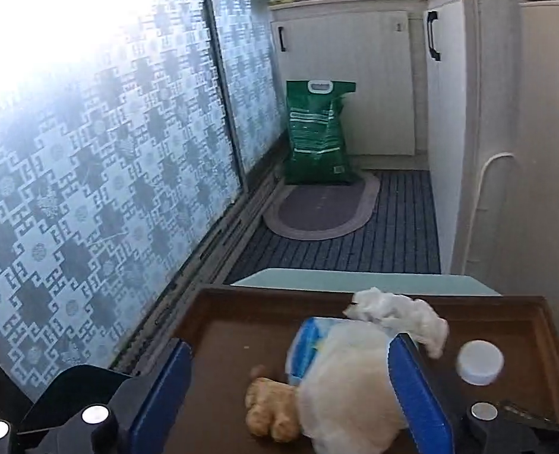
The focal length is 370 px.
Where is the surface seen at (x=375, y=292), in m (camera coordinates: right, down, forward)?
(0.064, 0.043, 0.234)

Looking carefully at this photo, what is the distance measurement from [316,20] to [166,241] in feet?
3.293

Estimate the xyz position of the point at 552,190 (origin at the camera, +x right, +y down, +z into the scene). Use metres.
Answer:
(0.288, -0.043, 0.308)

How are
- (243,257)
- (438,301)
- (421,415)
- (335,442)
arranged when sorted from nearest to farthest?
(421,415), (335,442), (438,301), (243,257)

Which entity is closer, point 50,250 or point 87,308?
point 50,250

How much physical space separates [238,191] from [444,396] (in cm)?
111.0

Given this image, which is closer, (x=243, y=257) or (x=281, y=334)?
(x=281, y=334)

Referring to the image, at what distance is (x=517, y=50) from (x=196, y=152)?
76.2 centimetres

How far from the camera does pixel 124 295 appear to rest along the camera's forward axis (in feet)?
2.206

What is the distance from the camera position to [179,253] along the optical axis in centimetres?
86.0

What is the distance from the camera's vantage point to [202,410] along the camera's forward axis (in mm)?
208

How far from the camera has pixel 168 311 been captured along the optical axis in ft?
2.608

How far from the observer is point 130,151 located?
679 millimetres

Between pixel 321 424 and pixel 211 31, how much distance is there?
1027 mm

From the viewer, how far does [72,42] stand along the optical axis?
0.495m

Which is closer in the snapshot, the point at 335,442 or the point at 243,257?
the point at 335,442

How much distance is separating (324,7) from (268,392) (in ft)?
4.519

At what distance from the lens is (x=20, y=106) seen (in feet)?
1.385

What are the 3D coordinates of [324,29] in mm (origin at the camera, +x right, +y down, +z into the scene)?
(164, -757, 1242)

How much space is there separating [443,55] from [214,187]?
0.693m

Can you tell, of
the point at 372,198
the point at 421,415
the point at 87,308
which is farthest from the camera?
the point at 372,198

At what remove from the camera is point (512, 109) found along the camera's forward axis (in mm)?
440

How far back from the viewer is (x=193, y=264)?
2.962 ft
